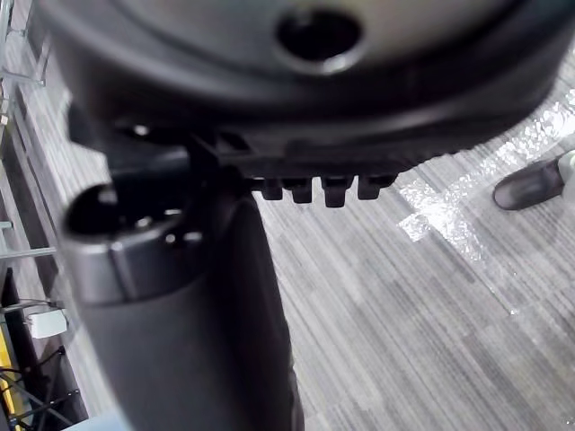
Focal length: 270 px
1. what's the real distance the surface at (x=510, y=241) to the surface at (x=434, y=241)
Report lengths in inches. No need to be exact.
Roughly 5 in in a straight line.
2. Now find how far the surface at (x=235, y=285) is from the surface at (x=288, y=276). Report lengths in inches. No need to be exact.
It's about 30 in.
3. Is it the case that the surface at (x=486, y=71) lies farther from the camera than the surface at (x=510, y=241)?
No
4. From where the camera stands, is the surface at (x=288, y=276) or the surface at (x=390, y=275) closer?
Closer: the surface at (x=390, y=275)
